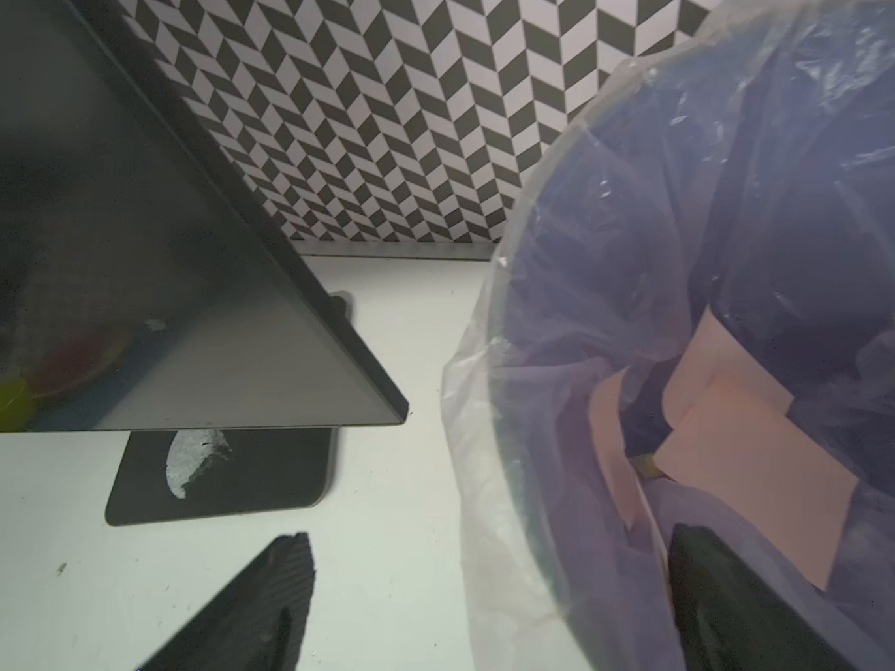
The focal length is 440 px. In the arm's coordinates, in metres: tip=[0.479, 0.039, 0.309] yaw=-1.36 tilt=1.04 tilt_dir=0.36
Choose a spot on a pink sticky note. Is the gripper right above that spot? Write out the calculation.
Pink sticky note: pixel (736, 452)
Spot straight below the gripper: (469, 550)
Error right in the picture ≈ 0.114 m
Error up in the picture ≈ 0.050 m
Picture right, in the arm's axes = (cos(yaw), sin(yaw)) = (cos(-1.36), sin(-1.36)) = (0.209, -0.978)
Picture up, in the arm's axes = (-sin(yaw), cos(yaw)) = (0.978, 0.209)
Move = error right · picture right + error up · picture up = 0.114 · (0.209, -0.978) + 0.050 · (0.978, 0.209) = (0.073, -0.101) m
New position = tip + move = (0.479, 0.039) + (0.073, -0.101) = (0.552, -0.062) m
Length of the move = √(0.073² + (-0.101)²) = 0.125 m
Lined up (within 0.02 m)? 0.125 ≥ 0.02, so no
